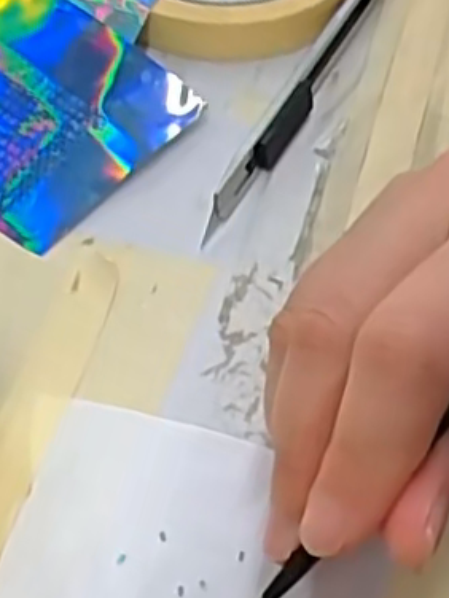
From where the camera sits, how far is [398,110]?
0.290 metres

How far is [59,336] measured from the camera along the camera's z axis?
0.244 meters

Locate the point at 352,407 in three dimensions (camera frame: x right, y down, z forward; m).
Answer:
(0.023, 0.019, 0.165)

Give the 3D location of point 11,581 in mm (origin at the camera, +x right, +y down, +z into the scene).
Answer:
(-46, 61, 203)

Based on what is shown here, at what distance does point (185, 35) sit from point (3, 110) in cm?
6.6

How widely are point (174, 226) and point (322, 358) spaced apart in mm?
101

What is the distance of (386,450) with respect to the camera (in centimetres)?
16.3

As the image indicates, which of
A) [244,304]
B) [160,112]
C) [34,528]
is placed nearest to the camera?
[34,528]

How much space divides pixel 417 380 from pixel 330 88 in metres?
0.167

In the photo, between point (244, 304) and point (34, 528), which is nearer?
point (34, 528)

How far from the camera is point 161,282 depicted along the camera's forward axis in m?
0.256

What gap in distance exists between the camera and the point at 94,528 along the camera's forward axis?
211 millimetres

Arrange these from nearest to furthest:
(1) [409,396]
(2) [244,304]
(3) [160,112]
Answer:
(1) [409,396], (2) [244,304], (3) [160,112]

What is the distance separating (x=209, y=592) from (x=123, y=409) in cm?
5.1

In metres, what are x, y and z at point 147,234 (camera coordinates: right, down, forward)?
(-0.022, -0.018, 0.266)

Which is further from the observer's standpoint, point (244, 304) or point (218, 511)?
point (244, 304)

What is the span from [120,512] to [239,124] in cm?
13.3

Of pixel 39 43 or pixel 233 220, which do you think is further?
pixel 39 43

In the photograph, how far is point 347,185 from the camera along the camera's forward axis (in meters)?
0.272

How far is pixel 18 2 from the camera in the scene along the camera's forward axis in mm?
307

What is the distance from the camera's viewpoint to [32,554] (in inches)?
8.12

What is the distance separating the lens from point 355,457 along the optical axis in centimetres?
16.5

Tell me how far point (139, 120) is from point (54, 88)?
2.8cm
